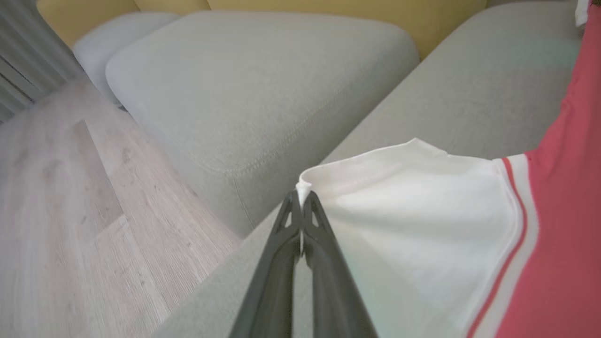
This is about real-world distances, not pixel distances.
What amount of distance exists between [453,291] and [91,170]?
1.44 meters

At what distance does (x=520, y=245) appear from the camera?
154 millimetres

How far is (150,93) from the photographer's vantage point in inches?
22.09

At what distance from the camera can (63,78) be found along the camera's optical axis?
7.183ft

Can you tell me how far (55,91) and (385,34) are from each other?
3.11 meters

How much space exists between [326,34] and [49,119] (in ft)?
7.52

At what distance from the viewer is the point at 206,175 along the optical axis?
36.6 centimetres

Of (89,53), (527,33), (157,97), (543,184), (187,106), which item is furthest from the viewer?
(89,53)

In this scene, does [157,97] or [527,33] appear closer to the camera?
[527,33]

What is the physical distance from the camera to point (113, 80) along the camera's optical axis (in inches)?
30.91

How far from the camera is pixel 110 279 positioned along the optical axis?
0.68 meters

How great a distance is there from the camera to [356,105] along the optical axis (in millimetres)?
415

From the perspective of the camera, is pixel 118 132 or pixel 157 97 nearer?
pixel 157 97

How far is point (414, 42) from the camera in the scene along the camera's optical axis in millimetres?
549

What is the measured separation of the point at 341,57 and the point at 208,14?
0.75 m

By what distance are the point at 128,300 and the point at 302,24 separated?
88.2 centimetres

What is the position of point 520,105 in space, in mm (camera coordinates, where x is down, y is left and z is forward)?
(-77, -230, 230)

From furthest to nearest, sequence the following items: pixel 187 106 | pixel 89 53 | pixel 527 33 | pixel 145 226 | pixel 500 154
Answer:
pixel 89 53
pixel 145 226
pixel 187 106
pixel 527 33
pixel 500 154

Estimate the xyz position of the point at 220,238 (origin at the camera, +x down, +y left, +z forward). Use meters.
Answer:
(0.177, 0.236, 0.677)

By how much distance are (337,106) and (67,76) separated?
317.2 cm

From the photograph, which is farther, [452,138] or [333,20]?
[333,20]

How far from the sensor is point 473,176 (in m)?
0.18

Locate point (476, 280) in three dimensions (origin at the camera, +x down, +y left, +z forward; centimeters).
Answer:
(7.0, -12.2, 15.4)
